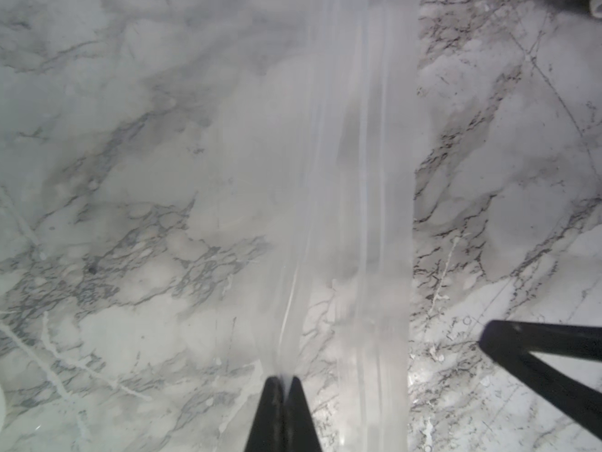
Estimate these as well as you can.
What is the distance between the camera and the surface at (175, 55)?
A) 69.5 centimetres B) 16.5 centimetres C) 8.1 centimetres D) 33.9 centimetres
B
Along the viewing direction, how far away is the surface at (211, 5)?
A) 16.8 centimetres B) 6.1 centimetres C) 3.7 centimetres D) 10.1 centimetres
A
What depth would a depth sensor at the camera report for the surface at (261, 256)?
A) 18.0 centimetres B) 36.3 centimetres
A
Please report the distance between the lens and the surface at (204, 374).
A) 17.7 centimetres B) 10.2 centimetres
A
